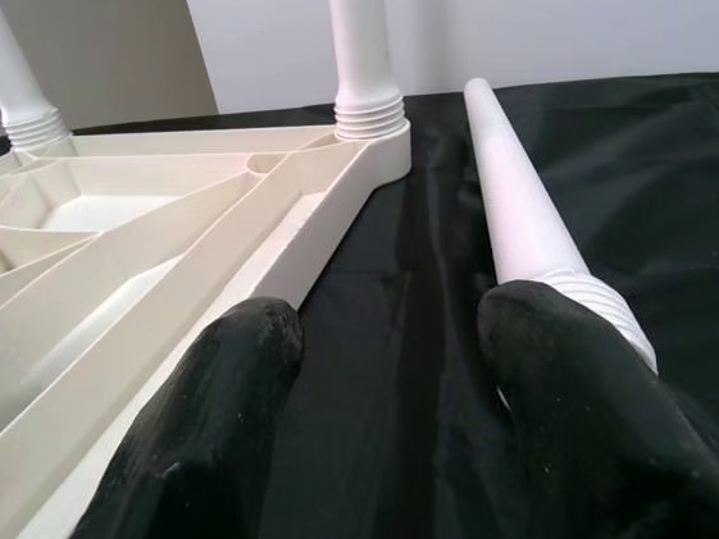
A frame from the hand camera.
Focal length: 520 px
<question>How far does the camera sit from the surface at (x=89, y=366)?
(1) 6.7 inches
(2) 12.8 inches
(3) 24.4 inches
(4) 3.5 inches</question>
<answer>1</answer>
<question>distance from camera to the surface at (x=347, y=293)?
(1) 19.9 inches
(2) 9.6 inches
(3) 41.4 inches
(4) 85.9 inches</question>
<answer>2</answer>
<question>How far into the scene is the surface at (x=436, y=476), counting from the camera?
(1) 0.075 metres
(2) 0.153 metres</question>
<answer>2</answer>
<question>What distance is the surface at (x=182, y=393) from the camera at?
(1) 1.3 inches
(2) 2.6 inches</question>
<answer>2</answer>
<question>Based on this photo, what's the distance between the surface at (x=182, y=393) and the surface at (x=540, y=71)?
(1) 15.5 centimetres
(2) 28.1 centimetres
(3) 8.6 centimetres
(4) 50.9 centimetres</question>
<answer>4</answer>
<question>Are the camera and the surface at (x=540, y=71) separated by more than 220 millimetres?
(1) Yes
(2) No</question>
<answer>1</answer>
